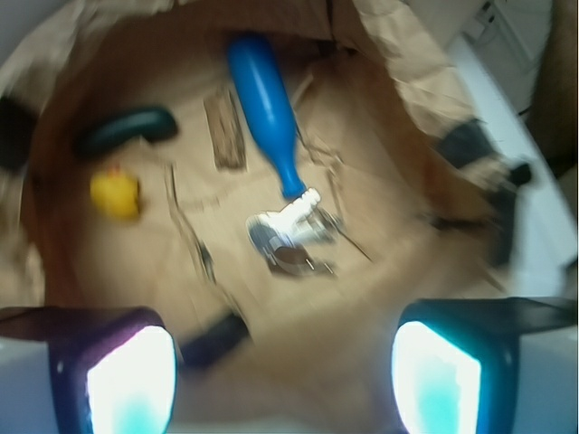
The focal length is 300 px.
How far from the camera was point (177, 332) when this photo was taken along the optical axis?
207 millimetres

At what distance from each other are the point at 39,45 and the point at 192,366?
0.203 metres

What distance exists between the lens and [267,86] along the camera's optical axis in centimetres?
20.4

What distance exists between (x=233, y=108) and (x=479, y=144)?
160 mm

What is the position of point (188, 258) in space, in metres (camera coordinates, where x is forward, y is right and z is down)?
(0.214, -0.062, 0.027)

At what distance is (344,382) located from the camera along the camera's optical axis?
200 millimetres

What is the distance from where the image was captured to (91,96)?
191 millimetres

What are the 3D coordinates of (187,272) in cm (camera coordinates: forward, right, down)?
(21.3, -6.3, 3.7)

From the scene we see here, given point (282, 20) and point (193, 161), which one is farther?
point (193, 161)

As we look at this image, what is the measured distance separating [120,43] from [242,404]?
0.245 meters

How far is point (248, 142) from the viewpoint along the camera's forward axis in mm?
226

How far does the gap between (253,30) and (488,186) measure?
0.173 meters

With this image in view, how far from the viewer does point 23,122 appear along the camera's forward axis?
0.132 metres

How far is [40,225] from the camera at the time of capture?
199 mm

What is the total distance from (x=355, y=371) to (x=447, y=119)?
0.166 meters

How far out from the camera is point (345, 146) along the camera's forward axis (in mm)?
228

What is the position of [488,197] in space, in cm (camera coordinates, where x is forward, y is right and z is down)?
(11.4, 8.5, -0.9)

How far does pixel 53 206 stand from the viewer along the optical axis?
21.0 centimetres

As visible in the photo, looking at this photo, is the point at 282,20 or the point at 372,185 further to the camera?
the point at 372,185

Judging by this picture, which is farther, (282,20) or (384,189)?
(384,189)

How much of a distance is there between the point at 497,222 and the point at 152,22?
204 millimetres
